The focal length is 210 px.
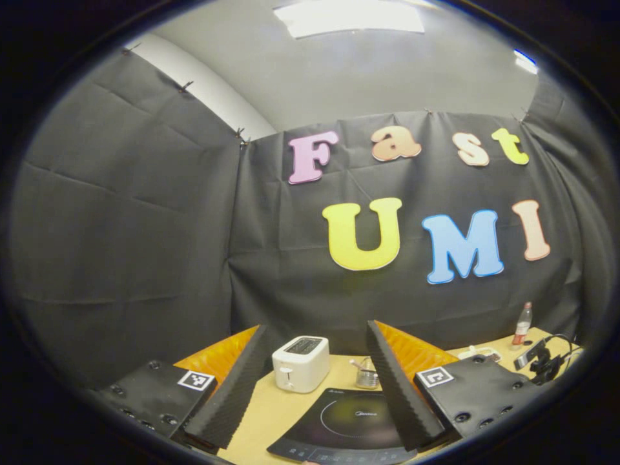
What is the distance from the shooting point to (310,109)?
206.9 centimetres

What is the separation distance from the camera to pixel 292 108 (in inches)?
80.43

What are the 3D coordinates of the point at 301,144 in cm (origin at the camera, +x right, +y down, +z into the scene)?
(-4.9, -58.8, 111.4)

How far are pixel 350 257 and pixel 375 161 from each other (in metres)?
0.549

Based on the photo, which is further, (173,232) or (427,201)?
(427,201)

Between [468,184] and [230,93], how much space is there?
224.2cm

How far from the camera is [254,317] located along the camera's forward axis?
0.925 meters

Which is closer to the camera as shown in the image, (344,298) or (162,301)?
(162,301)

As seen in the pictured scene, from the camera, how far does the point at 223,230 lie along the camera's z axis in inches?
38.45

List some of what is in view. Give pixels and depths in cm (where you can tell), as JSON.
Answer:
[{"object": "toaster", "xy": [301, 363], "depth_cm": 47.1}, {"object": "cooktop", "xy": [351, 420]}]

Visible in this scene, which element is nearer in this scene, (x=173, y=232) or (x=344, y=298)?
(x=173, y=232)

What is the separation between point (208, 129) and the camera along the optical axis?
92.4cm

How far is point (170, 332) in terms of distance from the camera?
563 mm

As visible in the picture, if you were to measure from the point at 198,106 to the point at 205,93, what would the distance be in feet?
2.427

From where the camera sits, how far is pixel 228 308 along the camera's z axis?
892 millimetres

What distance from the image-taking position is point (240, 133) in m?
1.273

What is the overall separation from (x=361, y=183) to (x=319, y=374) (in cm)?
90.6

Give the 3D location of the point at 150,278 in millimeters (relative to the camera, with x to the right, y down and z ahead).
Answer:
(-570, 181, 557)
